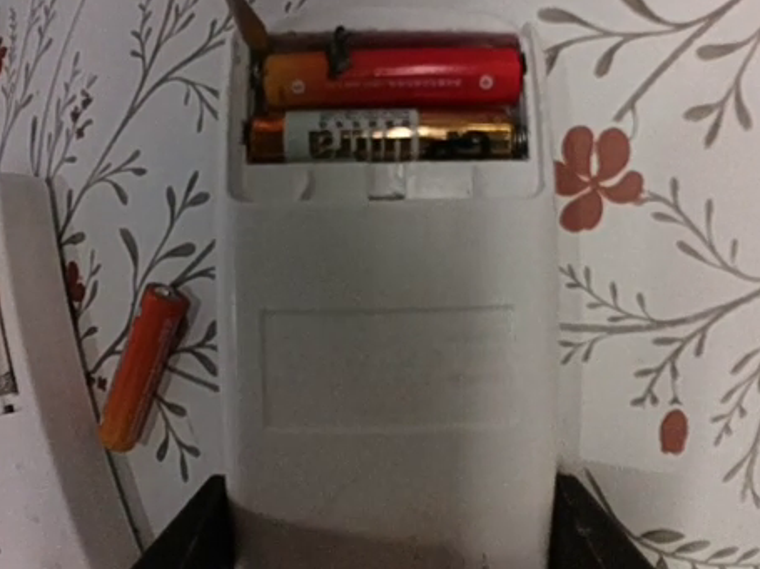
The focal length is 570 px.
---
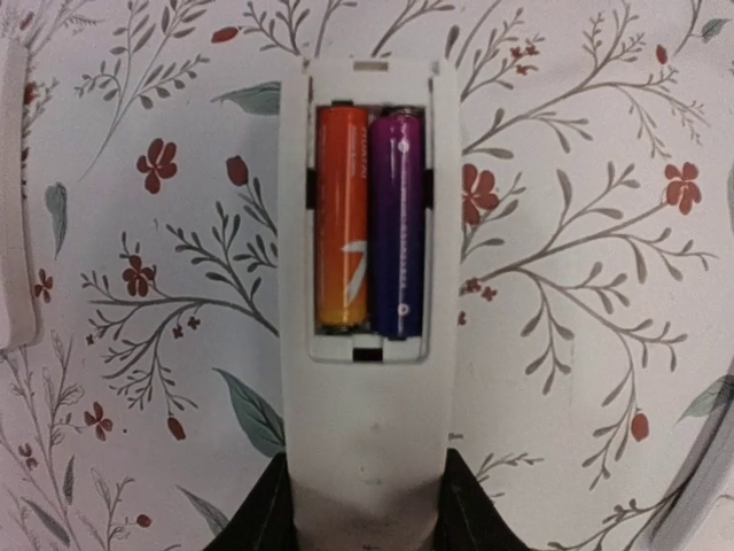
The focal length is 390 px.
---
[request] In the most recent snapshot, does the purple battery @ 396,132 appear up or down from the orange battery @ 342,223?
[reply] up
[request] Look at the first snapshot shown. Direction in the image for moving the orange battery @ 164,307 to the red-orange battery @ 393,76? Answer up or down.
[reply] up
